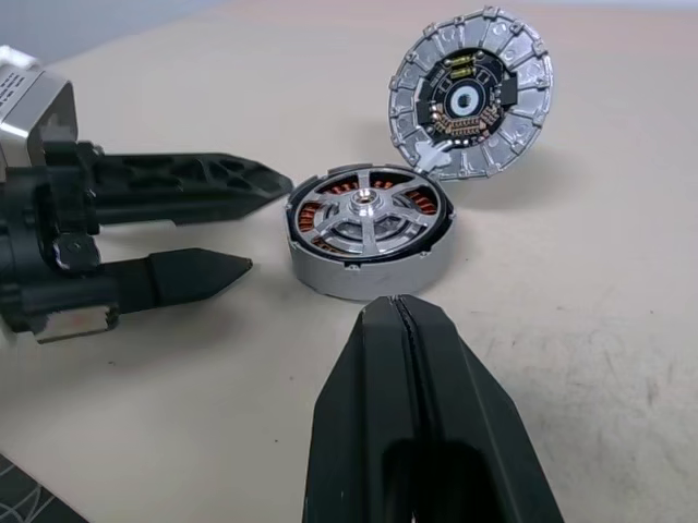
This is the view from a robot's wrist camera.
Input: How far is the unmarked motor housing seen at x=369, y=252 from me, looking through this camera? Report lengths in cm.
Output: ~21.3 centimetres
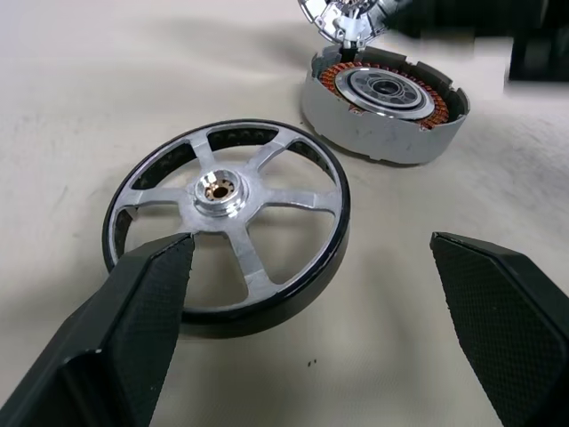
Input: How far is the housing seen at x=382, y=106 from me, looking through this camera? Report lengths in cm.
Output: ~18.5 centimetres
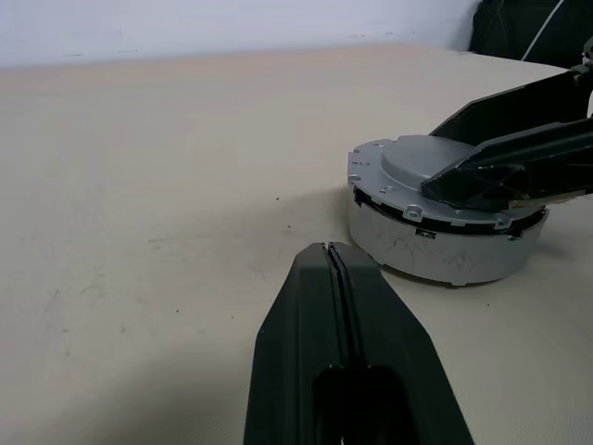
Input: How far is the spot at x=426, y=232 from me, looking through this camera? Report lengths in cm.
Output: ~15.5 centimetres
